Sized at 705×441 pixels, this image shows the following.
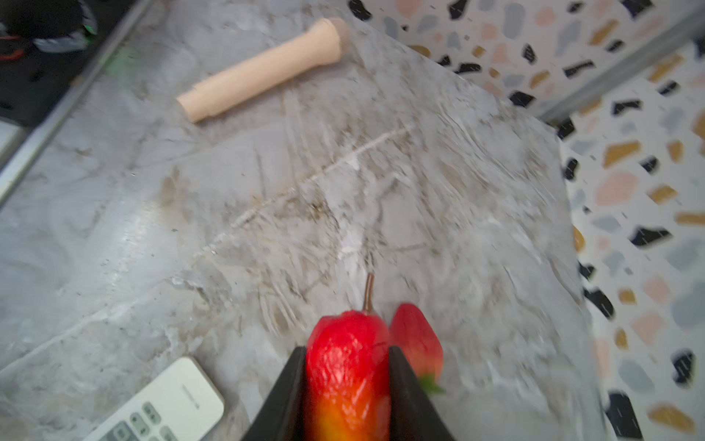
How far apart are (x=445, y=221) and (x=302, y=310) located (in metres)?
0.227

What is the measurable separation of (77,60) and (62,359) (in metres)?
0.253

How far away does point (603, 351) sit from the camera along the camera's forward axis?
39.6 centimetres

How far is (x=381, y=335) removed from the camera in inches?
3.49

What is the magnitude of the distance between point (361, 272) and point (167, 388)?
19.1 cm

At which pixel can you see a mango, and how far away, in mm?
(348,377), 77 mm

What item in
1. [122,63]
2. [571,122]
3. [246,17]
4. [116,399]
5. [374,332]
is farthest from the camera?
[571,122]

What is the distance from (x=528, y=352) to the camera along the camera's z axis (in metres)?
0.336

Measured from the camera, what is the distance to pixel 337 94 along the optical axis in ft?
1.140

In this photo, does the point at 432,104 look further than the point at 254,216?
Yes

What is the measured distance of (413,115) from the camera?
39.0 cm

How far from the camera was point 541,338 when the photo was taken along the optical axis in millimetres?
350

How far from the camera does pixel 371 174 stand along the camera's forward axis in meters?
0.329

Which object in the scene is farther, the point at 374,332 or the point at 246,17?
the point at 246,17

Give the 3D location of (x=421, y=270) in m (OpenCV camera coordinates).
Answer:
(0.095, 0.064, 0.313)

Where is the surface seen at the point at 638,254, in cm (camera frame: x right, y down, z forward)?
(45.9, 5.5, 38.9)

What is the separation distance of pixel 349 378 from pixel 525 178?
0.502 m

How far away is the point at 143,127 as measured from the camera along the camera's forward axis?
24.8 centimetres
